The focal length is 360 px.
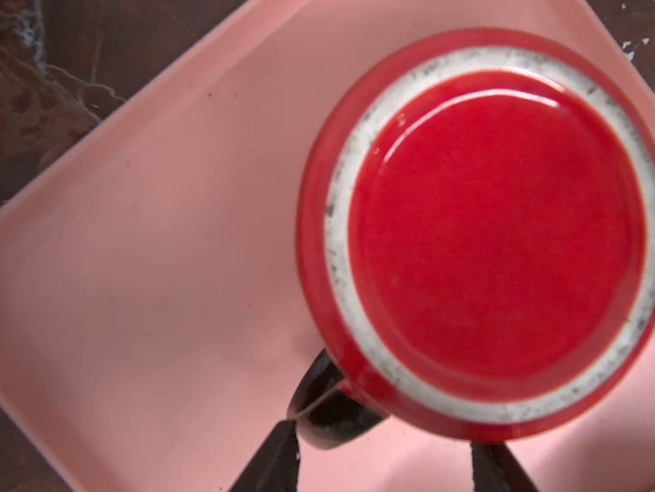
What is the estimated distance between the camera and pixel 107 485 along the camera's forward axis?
0.534 feet

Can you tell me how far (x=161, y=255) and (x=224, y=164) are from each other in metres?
0.04

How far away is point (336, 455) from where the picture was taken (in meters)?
0.16

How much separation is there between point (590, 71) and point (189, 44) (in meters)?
0.15

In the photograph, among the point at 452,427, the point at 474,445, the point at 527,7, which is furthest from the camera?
the point at 527,7

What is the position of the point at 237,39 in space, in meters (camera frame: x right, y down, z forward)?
(-0.035, -0.079, 0.154)

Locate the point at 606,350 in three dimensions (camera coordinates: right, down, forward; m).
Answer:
(0.056, 0.019, 0.064)

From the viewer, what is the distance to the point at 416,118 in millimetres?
69

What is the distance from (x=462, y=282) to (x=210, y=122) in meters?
0.13

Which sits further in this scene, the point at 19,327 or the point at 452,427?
the point at 19,327

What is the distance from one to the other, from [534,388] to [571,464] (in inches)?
4.96

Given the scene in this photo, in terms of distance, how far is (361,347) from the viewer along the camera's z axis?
0.227 feet

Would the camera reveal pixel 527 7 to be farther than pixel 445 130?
Yes

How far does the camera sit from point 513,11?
0.477ft

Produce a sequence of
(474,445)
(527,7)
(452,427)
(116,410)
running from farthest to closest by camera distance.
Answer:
1. (116,410)
2. (527,7)
3. (474,445)
4. (452,427)

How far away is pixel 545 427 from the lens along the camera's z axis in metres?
0.07

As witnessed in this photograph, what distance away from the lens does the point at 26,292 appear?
0.17 meters

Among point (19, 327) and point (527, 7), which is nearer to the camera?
point (527, 7)

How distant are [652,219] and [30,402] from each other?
213mm

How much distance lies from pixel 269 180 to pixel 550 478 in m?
0.17

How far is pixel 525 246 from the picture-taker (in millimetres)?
69

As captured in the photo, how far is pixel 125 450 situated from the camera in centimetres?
16.8

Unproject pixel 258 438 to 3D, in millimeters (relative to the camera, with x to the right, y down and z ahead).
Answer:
(-27, 76, 162)
